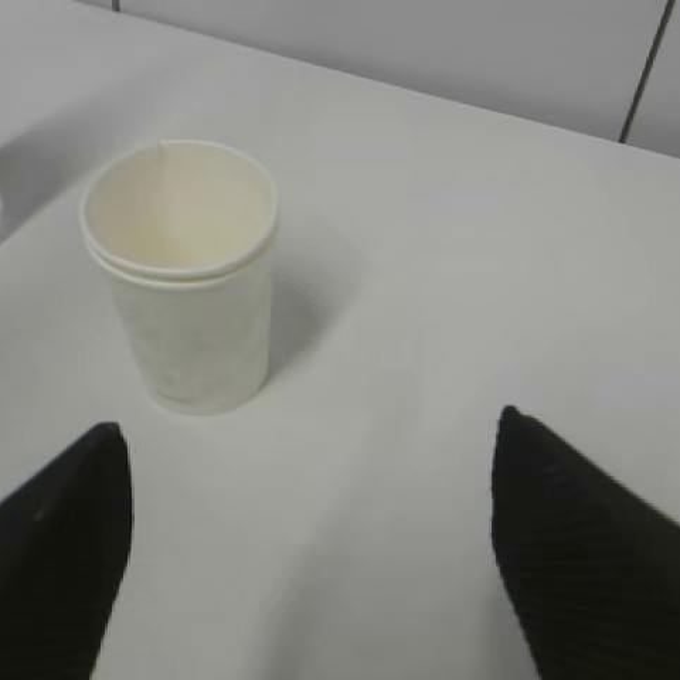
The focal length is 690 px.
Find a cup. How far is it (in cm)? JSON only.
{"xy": [184, 276], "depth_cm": 21.0}
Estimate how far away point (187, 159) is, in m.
0.26
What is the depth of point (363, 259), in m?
0.35
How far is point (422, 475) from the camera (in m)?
0.26
